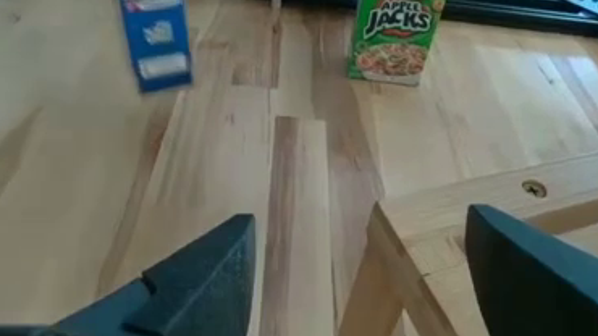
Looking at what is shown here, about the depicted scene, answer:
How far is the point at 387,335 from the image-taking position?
0.624 ft

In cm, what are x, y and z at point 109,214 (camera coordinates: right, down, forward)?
(-12.9, 3.1, 36.2)

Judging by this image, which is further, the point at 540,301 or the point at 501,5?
the point at 501,5

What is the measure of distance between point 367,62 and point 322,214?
0.186 m

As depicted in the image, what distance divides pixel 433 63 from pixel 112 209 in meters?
0.361

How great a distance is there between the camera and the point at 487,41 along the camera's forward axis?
60.9 cm

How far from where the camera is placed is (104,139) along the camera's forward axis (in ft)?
1.358

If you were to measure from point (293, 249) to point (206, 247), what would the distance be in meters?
0.278

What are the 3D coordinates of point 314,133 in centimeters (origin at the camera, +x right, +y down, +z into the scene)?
(1.4, -3.0, 44.9)

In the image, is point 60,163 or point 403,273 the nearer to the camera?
point 403,273

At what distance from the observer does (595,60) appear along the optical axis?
1.972ft

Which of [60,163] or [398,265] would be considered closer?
[398,265]

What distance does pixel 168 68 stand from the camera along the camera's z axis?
389 millimetres

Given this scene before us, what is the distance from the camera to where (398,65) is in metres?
0.501

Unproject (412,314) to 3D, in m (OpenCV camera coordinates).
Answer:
(0.033, 0.042, 0.153)

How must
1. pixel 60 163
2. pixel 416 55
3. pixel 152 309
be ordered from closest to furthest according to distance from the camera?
pixel 152 309
pixel 60 163
pixel 416 55

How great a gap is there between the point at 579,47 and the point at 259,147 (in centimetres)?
44.3

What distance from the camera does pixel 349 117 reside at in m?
0.472

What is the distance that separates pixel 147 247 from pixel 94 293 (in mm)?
42

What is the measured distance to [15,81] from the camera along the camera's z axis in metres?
0.452

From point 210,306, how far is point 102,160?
0.349 m

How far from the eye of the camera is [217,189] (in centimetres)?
39.0

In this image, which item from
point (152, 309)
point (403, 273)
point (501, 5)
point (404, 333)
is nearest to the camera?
point (152, 309)
